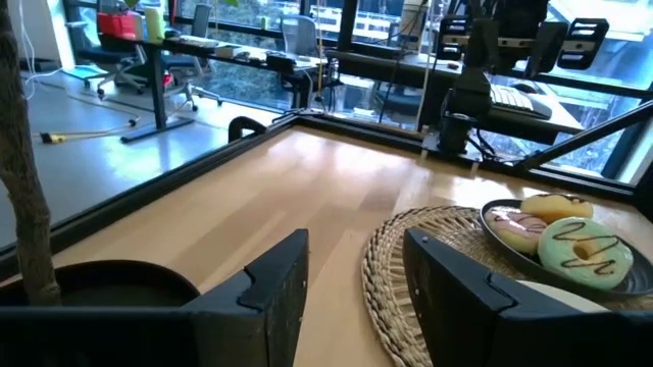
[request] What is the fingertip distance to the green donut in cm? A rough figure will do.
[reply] 38 cm
